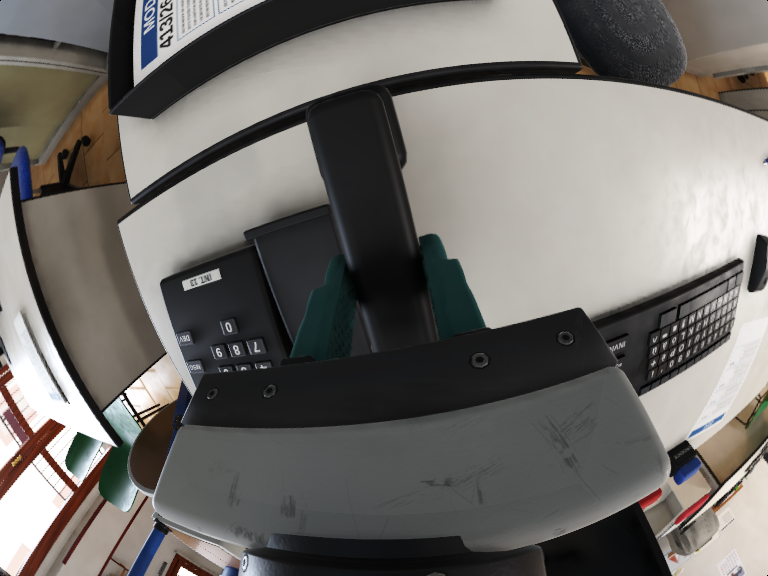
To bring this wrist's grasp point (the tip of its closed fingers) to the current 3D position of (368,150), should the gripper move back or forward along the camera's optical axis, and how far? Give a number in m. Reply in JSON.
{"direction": "back", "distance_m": 0.039}

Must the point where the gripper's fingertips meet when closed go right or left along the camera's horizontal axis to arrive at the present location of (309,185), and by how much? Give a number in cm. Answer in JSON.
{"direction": "left", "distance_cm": 6.1}

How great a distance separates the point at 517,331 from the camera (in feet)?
0.200

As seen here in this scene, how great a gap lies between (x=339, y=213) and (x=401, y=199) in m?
0.028

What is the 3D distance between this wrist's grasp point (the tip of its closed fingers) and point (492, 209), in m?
0.112

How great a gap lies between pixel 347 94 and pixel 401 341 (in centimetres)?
12.1

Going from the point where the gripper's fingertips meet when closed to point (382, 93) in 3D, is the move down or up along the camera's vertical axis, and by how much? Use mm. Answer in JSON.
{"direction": "up", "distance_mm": 79}

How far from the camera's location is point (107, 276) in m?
0.569

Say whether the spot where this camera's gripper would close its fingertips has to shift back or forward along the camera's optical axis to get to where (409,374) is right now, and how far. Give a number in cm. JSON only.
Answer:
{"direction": "back", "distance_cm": 9.2}

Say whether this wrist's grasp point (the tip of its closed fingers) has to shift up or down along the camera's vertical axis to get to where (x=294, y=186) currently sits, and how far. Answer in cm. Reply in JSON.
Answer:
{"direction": "up", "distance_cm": 6.7}

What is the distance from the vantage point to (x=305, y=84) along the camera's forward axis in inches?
7.26

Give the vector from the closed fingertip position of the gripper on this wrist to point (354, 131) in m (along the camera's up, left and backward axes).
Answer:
(0.052, 0.014, 0.042)

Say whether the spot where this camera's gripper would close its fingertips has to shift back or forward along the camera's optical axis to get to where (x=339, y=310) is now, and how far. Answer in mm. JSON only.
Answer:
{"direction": "back", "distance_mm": 40}

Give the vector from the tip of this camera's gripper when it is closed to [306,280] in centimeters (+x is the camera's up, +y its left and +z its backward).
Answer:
(-0.9, 6.1, -6.2)

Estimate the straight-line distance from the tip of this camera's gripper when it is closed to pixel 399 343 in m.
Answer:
0.044

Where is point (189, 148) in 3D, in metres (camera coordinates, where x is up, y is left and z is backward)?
(0.130, 0.182, -0.205)

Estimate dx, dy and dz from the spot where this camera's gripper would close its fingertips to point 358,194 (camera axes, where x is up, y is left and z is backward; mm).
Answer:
(26, 13, 32)

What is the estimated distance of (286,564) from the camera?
0.084 ft

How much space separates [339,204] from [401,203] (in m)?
0.027

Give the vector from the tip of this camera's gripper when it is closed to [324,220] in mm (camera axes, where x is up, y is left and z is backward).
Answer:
(33, 44, -45)
